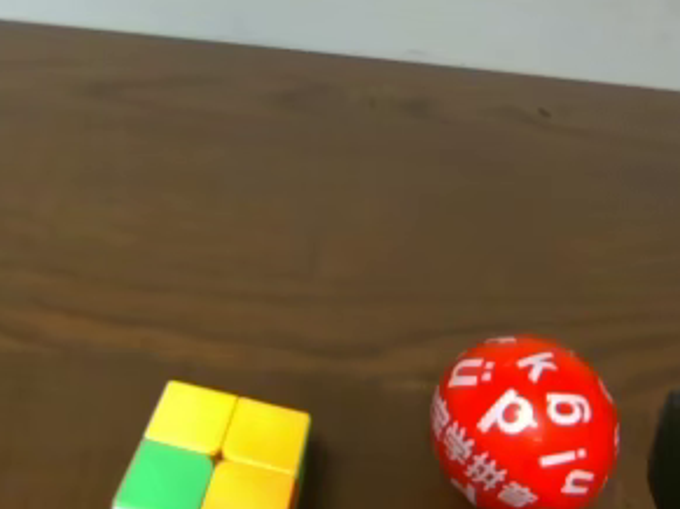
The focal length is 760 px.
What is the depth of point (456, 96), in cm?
56.8
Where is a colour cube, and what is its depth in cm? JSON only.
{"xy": [209, 493], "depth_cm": 21.6}
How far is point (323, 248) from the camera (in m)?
0.400
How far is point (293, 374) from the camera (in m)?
0.324
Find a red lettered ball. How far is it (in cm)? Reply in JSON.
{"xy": [526, 435], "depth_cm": 24.1}
